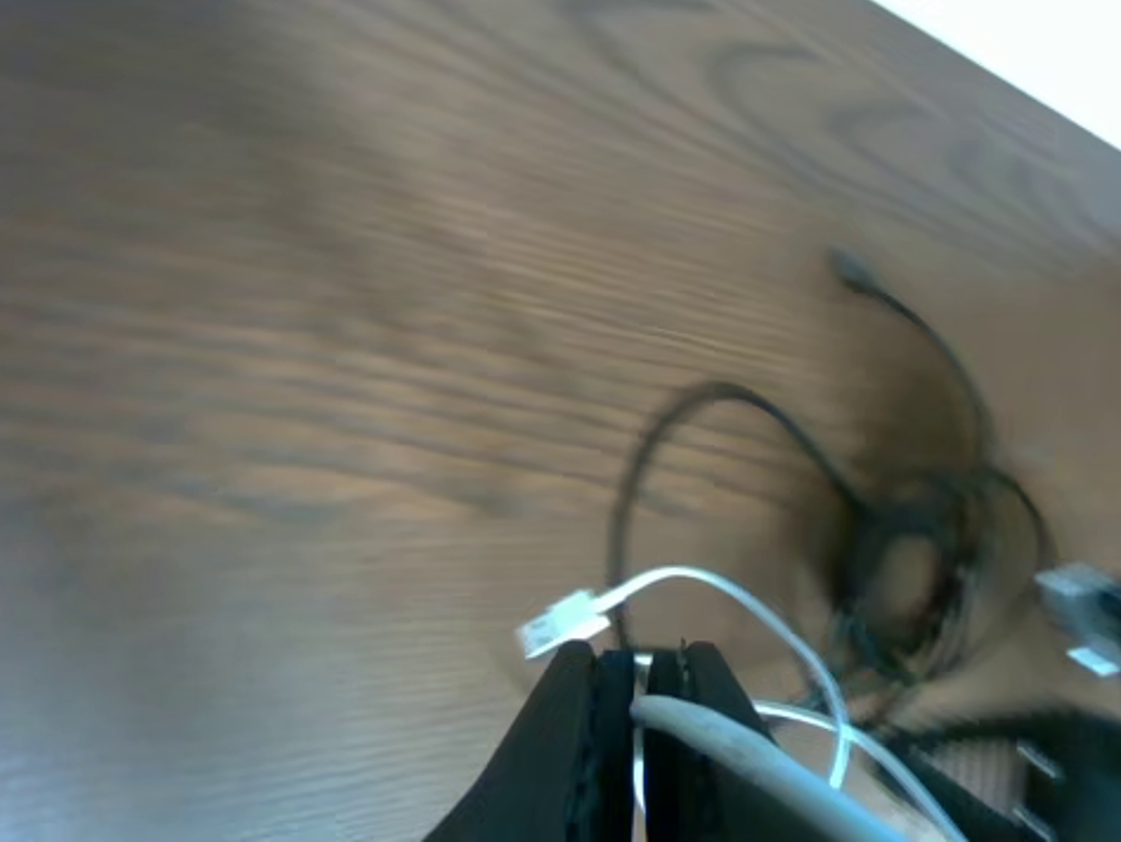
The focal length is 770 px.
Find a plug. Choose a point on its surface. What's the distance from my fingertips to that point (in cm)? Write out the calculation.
Where the fingertips would meet: at (636, 688), depth ≈ 9.5 cm
Plug: at (573, 620), depth ≈ 33.9 cm
Forward = object depth − fingertip depth = 33.9 − 9.5 = 24.4 cm
Right of the fingertips ≈ -3.0 cm
Down from the fingertips ≈ 5.6 cm
Total distance = √(forward² + right² + down²) = √(24.4² + (-3.0)² + 5.6²) = 25.2 cm
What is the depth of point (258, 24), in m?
0.29
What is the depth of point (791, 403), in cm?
43.6
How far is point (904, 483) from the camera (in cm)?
49.0
